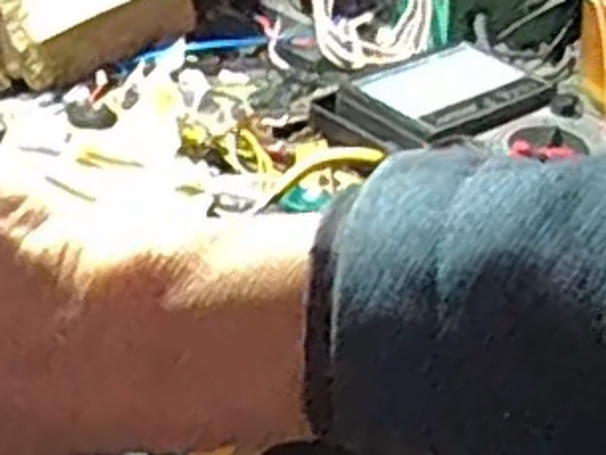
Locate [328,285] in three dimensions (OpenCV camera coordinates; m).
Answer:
(0.006, 0.014, 0.276)

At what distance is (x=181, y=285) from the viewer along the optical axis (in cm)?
28.2

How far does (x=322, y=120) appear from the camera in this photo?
73.1cm

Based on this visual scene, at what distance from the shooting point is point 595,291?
0.263 meters

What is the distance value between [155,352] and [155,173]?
0.422m

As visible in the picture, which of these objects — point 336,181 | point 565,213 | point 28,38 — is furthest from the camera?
point 28,38

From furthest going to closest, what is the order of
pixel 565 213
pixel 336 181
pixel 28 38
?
1. pixel 28 38
2. pixel 336 181
3. pixel 565 213

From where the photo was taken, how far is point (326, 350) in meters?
0.273

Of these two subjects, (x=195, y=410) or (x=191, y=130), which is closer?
(x=195, y=410)

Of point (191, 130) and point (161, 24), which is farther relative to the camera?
point (161, 24)

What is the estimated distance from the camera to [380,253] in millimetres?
276

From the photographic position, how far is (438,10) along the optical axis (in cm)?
82.0

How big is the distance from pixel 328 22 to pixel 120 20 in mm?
142

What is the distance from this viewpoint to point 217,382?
284 mm

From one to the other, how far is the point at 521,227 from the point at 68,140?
1.641 ft

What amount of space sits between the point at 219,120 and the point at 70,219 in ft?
0.358

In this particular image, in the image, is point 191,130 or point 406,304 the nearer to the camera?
point 406,304

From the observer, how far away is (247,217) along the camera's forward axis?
25.97 inches

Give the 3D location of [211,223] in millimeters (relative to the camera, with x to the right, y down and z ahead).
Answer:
(-52, -2, 672)

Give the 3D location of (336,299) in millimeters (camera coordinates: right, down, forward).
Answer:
(8, 17, 275)

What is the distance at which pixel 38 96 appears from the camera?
0.796m

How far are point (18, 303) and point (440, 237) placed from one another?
0.335ft

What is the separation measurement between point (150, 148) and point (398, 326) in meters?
0.451
